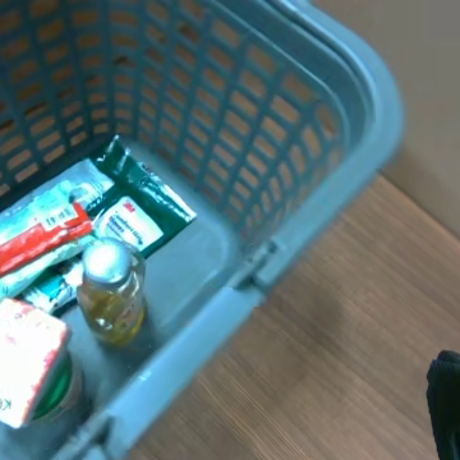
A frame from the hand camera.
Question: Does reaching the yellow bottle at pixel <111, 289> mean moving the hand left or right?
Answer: left

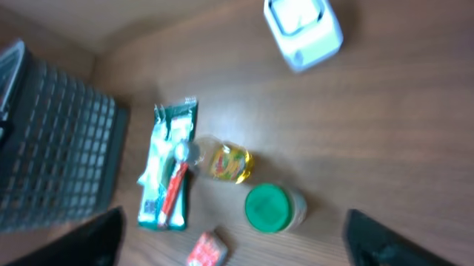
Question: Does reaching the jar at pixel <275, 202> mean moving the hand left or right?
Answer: right

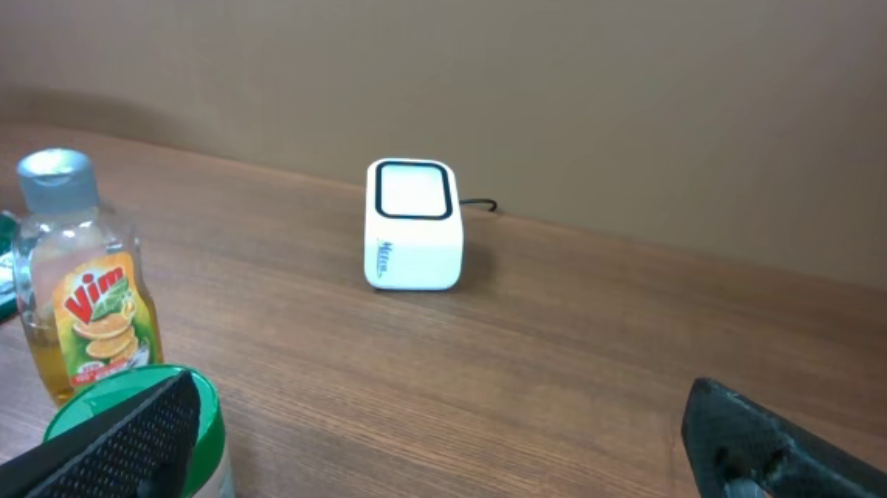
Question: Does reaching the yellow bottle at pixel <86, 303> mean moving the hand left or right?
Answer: left

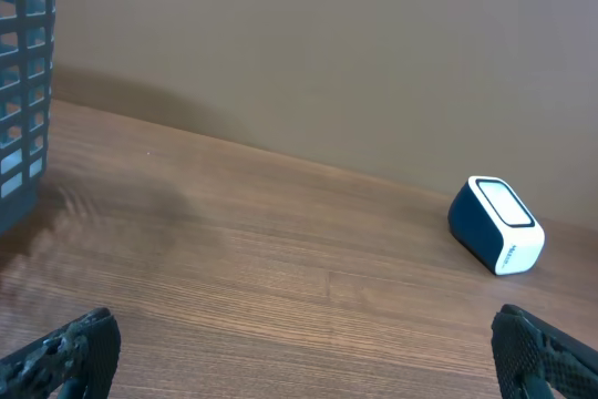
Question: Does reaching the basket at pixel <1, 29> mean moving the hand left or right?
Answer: left

